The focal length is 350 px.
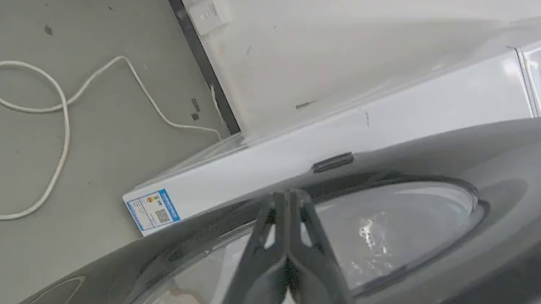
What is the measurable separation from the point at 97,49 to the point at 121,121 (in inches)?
6.82

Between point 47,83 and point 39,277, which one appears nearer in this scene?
point 39,277

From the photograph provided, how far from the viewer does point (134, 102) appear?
0.879m

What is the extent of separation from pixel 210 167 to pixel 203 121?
466mm

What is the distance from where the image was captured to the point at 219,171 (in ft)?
2.094

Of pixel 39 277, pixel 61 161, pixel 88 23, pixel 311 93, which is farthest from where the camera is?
pixel 311 93

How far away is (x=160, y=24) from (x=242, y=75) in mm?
285

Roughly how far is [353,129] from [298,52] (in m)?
0.612

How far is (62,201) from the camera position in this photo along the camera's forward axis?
64.8 cm

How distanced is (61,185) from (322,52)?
2.524 feet

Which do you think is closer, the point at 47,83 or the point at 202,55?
the point at 47,83

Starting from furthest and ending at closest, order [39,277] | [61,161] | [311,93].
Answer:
[311,93], [61,161], [39,277]

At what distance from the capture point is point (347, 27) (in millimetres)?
1026

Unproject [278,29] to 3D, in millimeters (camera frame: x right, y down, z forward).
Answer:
(27, -375, 1113)

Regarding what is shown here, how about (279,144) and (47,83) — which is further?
(47,83)

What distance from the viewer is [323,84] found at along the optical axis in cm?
109.0

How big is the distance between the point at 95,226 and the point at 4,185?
165 millimetres

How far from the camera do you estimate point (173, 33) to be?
1104mm

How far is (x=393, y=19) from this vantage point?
0.972m

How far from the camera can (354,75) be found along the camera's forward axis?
103.9cm

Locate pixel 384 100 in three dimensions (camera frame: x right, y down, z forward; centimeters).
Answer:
(17.3, -7.7, 53.1)

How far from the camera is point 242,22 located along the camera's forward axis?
1.155 meters

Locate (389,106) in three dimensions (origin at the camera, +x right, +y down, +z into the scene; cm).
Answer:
(18.1, -6.9, 53.0)
